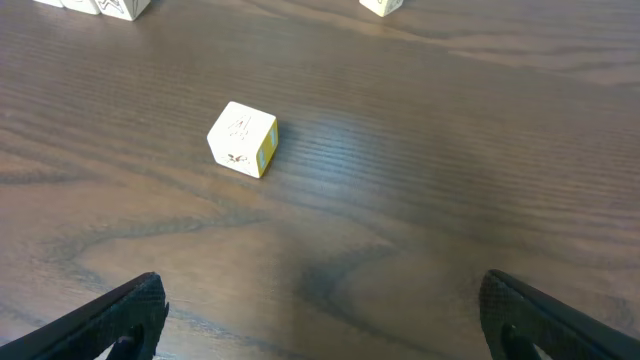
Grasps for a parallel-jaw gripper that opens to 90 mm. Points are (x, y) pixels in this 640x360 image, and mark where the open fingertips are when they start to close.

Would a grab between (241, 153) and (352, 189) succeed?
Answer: No

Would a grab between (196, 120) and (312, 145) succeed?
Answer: Yes

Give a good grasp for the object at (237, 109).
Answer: [[193, 137], [302, 158]]

